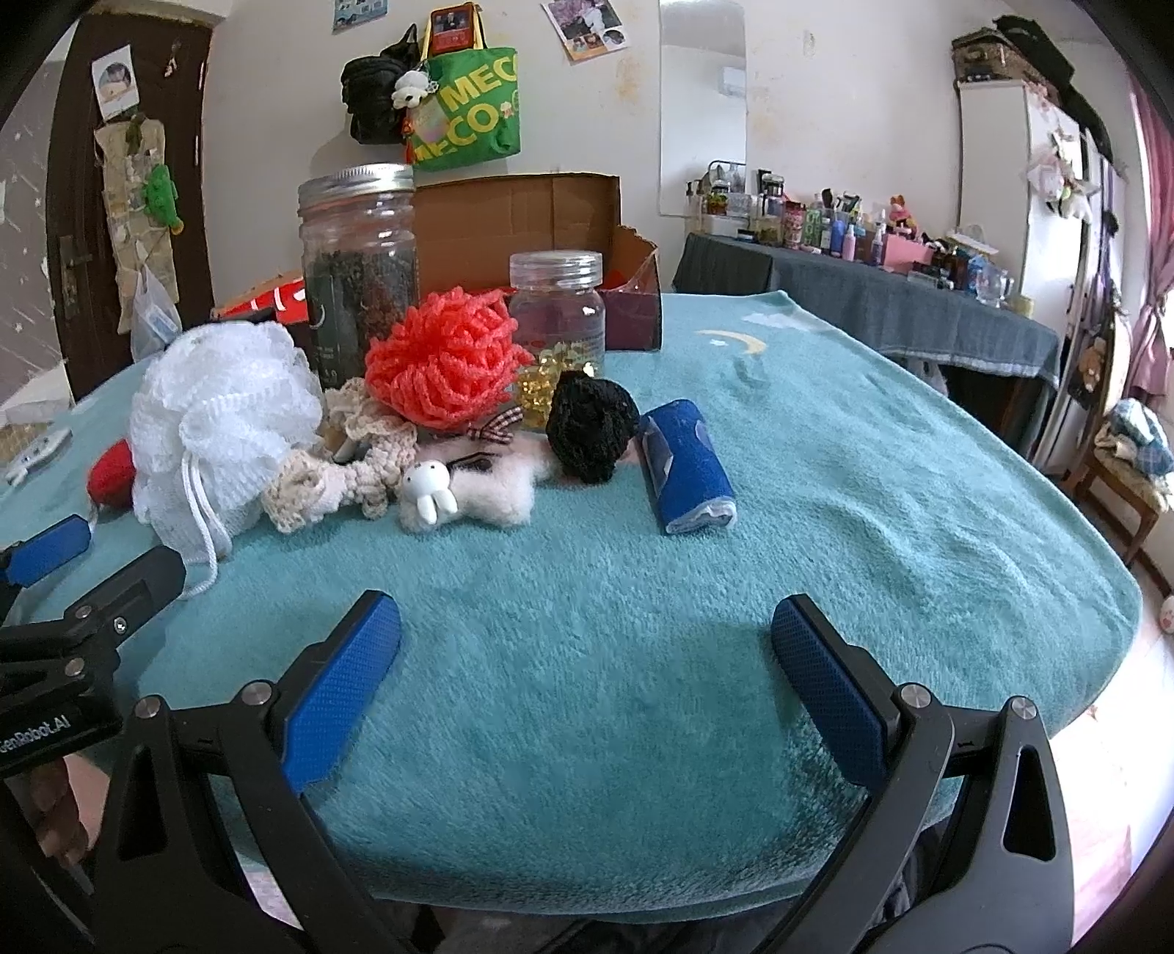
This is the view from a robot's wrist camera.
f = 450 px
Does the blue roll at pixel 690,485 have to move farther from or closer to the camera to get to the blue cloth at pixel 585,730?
Closer

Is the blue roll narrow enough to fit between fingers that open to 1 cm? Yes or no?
No

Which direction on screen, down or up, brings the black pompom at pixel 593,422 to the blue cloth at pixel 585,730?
Down

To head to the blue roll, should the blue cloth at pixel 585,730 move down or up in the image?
Up

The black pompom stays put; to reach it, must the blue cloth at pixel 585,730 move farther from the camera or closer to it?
Farther

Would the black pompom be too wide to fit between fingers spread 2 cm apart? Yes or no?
Yes

